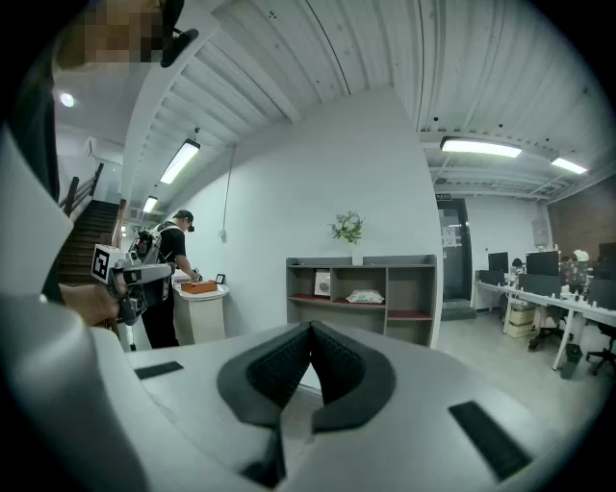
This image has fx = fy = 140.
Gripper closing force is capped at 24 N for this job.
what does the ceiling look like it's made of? white corrugated metal
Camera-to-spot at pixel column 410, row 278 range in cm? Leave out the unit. 75.3
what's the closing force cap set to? 24 N
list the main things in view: gripper jaws, shelf unit, plant, person in cap, stairs, desks, monitors, office chairs, ceiling lights
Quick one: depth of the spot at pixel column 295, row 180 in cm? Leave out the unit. 116.0
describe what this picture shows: A fisheye view past a dark two-jaw gripper into a white-walled office, with a low shelf unit, a plant, computer desks on the right and a person in a cap working at a small stand on the left.
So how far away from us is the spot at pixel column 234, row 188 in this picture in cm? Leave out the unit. 154.5
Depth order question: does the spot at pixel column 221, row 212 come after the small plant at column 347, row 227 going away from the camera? Yep
